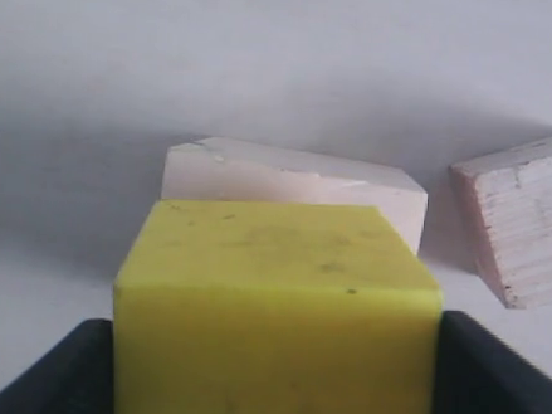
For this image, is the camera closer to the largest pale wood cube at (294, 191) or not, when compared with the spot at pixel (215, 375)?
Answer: No
